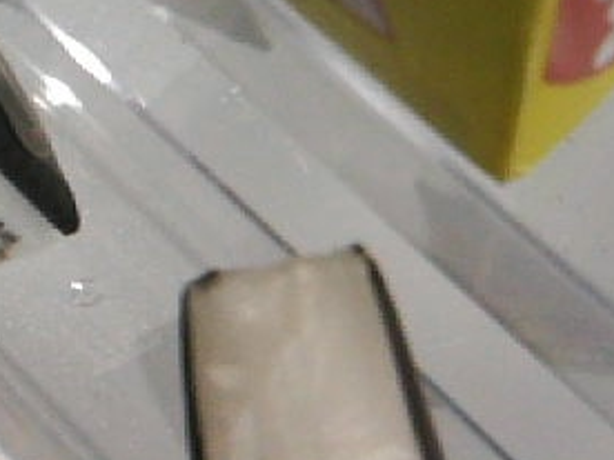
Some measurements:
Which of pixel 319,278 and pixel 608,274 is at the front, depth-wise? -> pixel 319,278
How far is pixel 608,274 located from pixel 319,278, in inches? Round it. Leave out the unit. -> 7
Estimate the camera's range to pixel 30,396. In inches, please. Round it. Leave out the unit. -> 10
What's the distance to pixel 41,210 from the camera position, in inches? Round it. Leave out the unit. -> 8
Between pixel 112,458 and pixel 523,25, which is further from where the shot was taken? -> pixel 112,458
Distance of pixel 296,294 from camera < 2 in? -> No.
